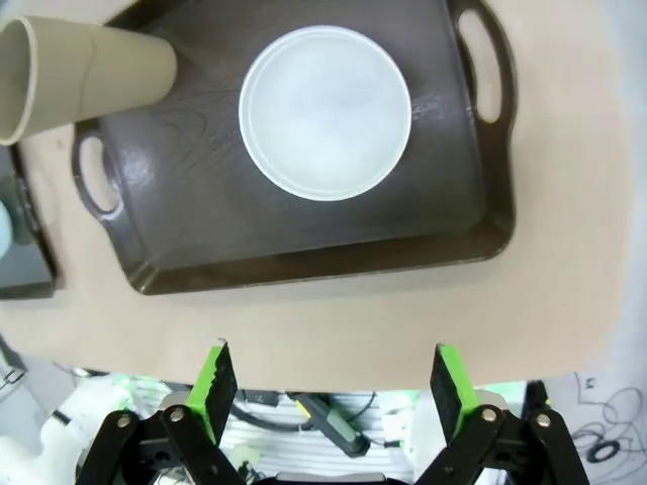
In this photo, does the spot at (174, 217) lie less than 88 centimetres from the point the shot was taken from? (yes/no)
Yes.
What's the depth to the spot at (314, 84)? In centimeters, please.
25.5 centimetres.
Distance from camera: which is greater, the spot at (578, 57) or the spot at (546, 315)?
The spot at (546, 315).
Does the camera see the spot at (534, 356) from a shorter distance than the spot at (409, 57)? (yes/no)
No.
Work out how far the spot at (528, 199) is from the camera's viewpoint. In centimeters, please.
25.3 centimetres.
